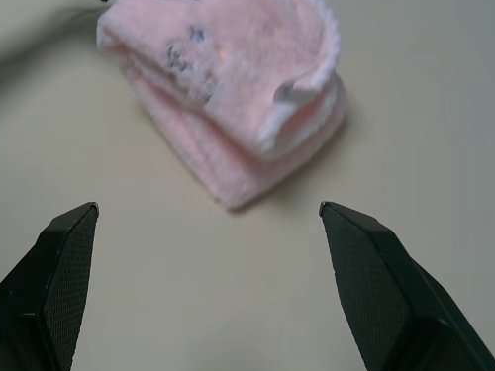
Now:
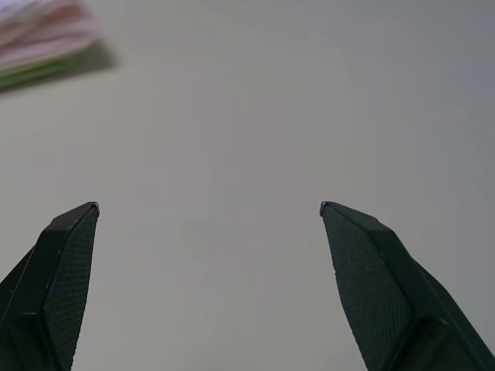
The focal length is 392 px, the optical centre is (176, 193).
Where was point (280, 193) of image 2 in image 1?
[388, 48]
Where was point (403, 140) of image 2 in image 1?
out of view
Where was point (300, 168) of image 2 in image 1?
[409, 26]
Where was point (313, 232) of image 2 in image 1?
[417, 80]
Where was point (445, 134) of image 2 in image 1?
out of view
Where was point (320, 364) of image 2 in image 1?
[416, 179]
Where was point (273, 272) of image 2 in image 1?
[378, 111]
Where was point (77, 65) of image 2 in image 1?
out of view
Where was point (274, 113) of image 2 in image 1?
out of view
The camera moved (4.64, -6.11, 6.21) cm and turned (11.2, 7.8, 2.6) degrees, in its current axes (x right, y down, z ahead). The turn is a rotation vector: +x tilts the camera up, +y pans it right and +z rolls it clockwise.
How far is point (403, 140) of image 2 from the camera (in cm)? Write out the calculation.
Same point in image 1: out of view, so can't triangulate
Depth by eye ~ 31.7 cm
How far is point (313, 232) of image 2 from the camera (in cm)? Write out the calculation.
Same point in image 1: (417, 80)
Lens distortion: small
Without the rotation = (417, 80) rotated by (-11.2, -7.8, -2.6) degrees = (339, 156)
Disparity in y = 156 - 232 = -76 px
Pixels from centre = 156 - 193 = -37 px
Depth = (focal length * move down - pixels from centre * move ahead) / disparity = (392 * (-6.11) - (-37) * 6.21) / (-76) = (-2395.12 - (-229.77)) / (-76) = -2165.35 / (-76) = 28.5 cm
